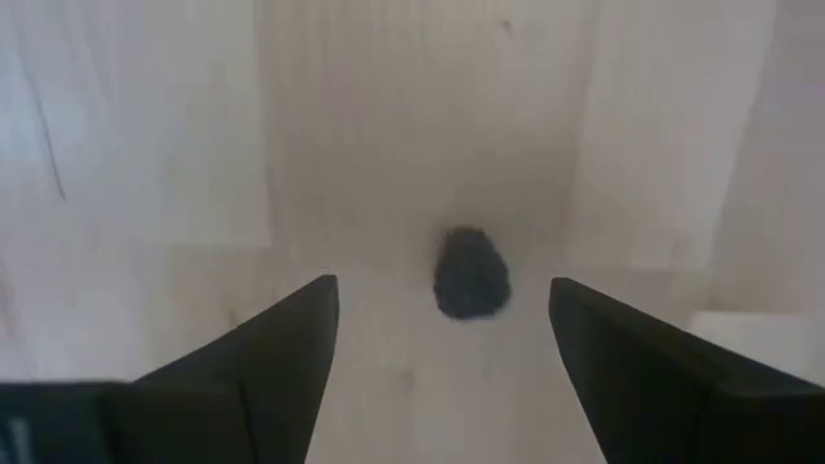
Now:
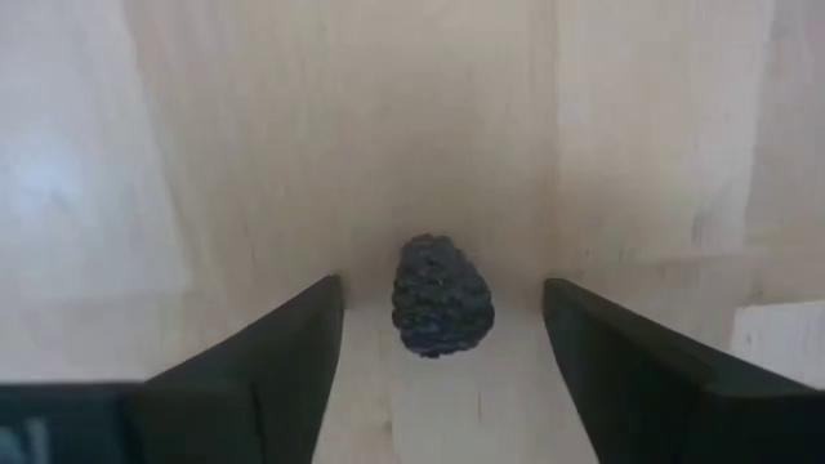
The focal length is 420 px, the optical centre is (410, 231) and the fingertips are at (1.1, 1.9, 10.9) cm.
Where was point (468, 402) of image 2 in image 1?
[479, 357]
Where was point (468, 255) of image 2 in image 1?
[496, 246]
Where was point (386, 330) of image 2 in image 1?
[424, 293]
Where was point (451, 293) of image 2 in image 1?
[481, 275]
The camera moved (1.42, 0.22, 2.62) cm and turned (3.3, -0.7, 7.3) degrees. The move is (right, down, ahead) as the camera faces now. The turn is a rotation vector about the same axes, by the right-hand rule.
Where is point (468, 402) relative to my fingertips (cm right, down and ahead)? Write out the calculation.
Match in image 1: (479, 357)
Lens distortion: small
With the camera's turn undone = (479, 357) rotated by (-3.3, 0.7, -7.3) degrees = (503, 374)
Shift in x = 503 - 468 = 35 px
Pixels from centre = 503 - 410 = 93 px
Depth = (focal length * move right - pixels from centre * move ahead) / shift = (420 * 1.42 - 93 * 2.62) / 35 = (596.4 - 243.66) / 35 = 352.74 / 35 = 10.1 cm
Right of the camera = (x - centre x) * depth / focal length = (468 - 410) * 10.1 / 420 = 1.4 cm
Down from the camera = (y - centre y) * depth / focal length = (402 - 231) * 10.1 / 420 = 4.1 cm
Offset = (right, down, depth) - fingertips = (1.4, 4.1, 10.1) - (1.1, 1.9, 10.9) = (0.3, 2.2, -0.8) cm
If I closed now, would that point be between the fingertips? no
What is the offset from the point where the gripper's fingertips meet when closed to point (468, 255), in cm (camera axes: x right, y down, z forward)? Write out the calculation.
Match in image 1: (496, 246)
Lens distortion: small
With the camera's turn undone = (496, 246) rotated by (-3.3, 0.7, -7.3) degrees = (504, 259)
Shift in x = 504 - 468 = 36 px
Pixels from centre = 504 - 410 = 94 px
Depth = (focal length * move right - pixels from centre * move ahead) / shift = (420 * 1.42 - 94 * 2.62) / 36 = (596.4 - 246.28) / 36 = 350.12 / 36 = 9.7 cm
Right of the camera = (x - centre x) * depth / focal length = (468 - 410) * 9.7 / 420 = 1.3 cm
Down from the camera = (y - centre y) * depth / focal length = (255 - 231) * 9.7 / 420 = 0.6 cm
Offset = (right, down, depth) - fingertips = (1.3, 0.6, 9.7) - (1.1, 1.9, 10.9) = (0.2, -1.3, -1.2) cm
If I closed now, would that point be between the fingertips? maybe
